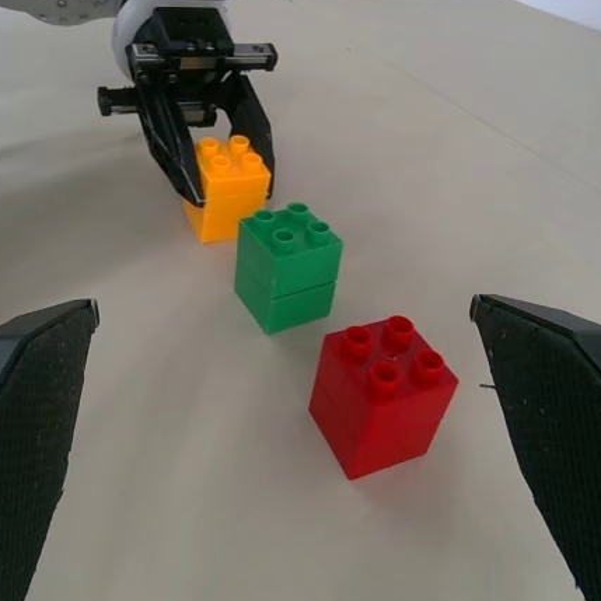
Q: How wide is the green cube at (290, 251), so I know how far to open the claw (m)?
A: Probably around 0.044 m.
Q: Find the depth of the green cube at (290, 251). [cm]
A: Somewhere near 21.5 cm.
